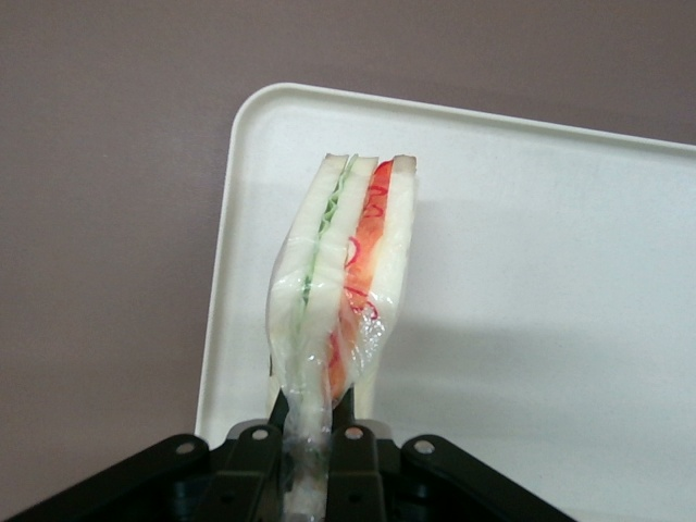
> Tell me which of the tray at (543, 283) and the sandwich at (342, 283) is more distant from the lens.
the tray
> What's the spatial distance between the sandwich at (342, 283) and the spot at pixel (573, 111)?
about 21.8 cm
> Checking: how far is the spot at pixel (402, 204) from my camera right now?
about 17.1 cm
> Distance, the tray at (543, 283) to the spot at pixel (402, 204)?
about 15.2 cm
